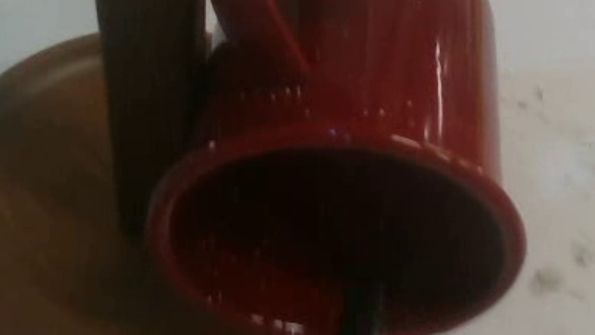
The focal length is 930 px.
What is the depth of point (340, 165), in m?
0.32
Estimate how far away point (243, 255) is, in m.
0.29
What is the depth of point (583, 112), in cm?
40.9
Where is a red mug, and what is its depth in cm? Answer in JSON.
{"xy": [340, 165], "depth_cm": 31.6}
